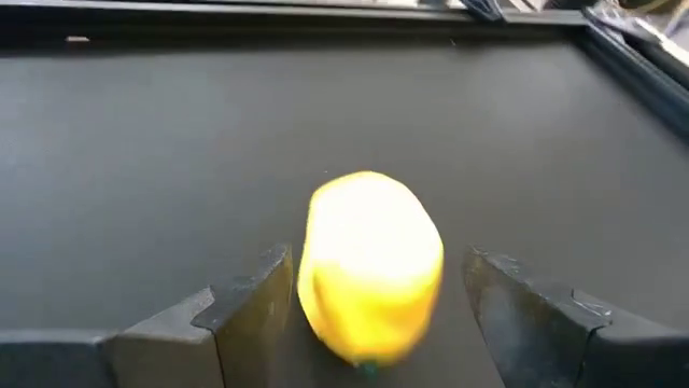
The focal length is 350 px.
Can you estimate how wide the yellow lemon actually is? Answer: about 2 in
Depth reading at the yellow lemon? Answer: about 4 in
